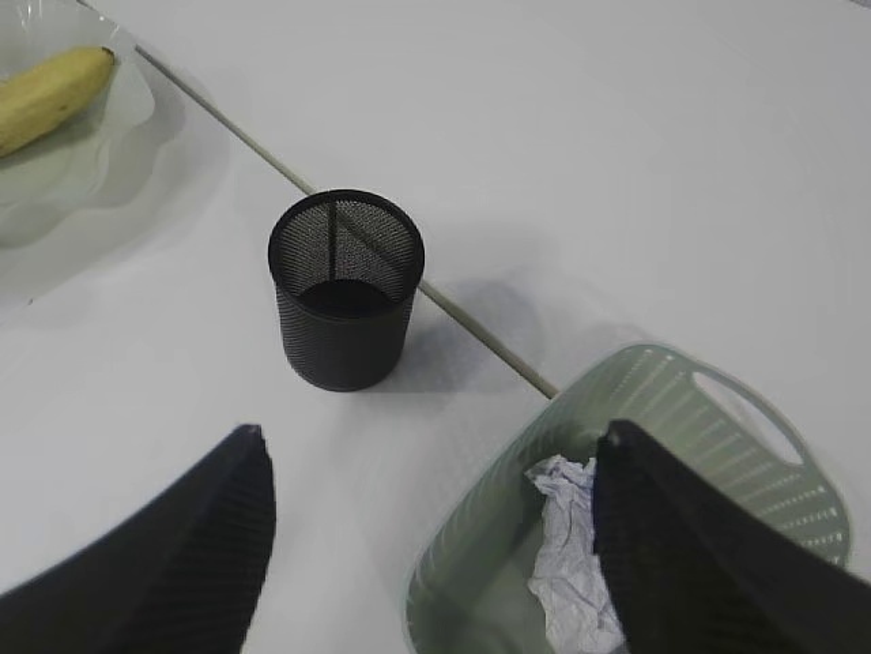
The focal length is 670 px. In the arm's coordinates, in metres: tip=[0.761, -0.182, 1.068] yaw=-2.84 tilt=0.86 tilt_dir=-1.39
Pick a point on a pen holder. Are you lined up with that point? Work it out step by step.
Pen holder: pixel (346, 288)
Going straight down, the gripper lands at: (350, 551)
Error right in the picture: about -0.010 m
Error up in the picture: about 0.163 m
Picture right, in the arm's axes = (cos(yaw), sin(yaw)) = (cos(-2.84), sin(-2.84)) = (-0.955, -0.297)
Picture up, in the arm's axes = (-sin(yaw), cos(yaw)) = (0.297, -0.955)
Move = error right * picture right + error up * picture up = -0.010 * (-0.955, -0.297) + 0.163 * (0.297, -0.955) = (0.058, -0.153) m
Goal = tip + move = (0.761, -0.182) + (0.058, -0.153) = (0.819, -0.335) m
Distance to move = sqrt(0.058^2 + (-0.153)^2) = 0.164 m
Lined up (within 0.02 m)? 0.164 >= 0.02, so no
